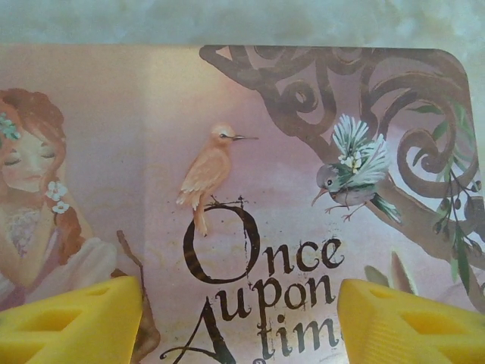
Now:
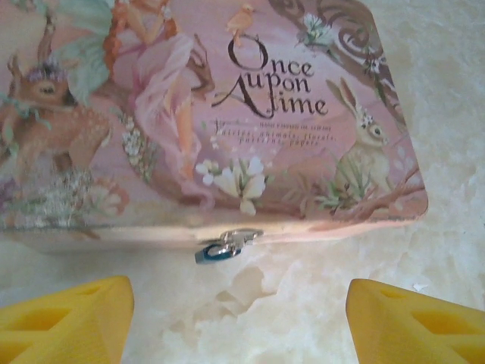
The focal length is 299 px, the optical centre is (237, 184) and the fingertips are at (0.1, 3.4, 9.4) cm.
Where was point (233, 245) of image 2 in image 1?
out of view
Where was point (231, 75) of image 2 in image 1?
[190, 304]
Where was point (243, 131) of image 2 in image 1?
out of view
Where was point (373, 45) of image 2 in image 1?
[461, 159]
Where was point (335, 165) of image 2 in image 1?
out of view
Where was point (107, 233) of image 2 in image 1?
out of view
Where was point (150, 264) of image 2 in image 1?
out of view
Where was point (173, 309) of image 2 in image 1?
out of view
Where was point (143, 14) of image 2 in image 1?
[12, 217]
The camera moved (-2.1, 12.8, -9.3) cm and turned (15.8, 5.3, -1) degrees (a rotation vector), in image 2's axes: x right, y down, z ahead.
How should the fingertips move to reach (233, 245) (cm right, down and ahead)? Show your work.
Match in image 1: out of view, so can't triangulate
Depth ≈ 15.7 cm
Right of the camera = (x − centre x) × depth / focal length = (233 − 237) × 15.7 / 299 = -0.2 cm
Down from the camera = (y − centre y) × depth / focal length = (245 − 184) × 15.7 / 299 = 3.2 cm
Offset = (right, down, depth) − fingertips = (-0.2, 3.2, 15.7) − (0.1, 3.4, 9.4) = (-0.3, -0.2, 6.3) cm
Is that point where the fingertips would close? no
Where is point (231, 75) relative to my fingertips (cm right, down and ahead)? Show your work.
Match in image 1: (190, 304)
Lens distortion: small
Corrected for the turn = (190, 304) rotated by (-15.8, -5.3, 1) degrees = (147, 418)
Parallax in y = 418 − 75 = 343 px
Pixels from centre = 418 − 184 = 234 px
Depth = (focal length × move down − pixels from centre × move ahead) / parallax = (299 × 12.8 − 234 × (-9.3)) / 343 = (3827.2 − (-2176.2)) / 343 = 6003.4 / 343 = 17.5 cm
Right of the camera = (x − centre x) × depth / focal length = (231 − 237) × 17.5 / 299 = -0.4 cm
Down from the camera = (y − centre y) × depth / focal length = (75 − 184) × 17.5 / 299 = -6.4 cm
Offset = (right, down, depth) − fingertips = (-0.4, -6.4, 17.5) − (0.1, 3.4, 9.4) = (-0.5, -9.8, 8.1) cm
Is that point where the fingertips would close? no
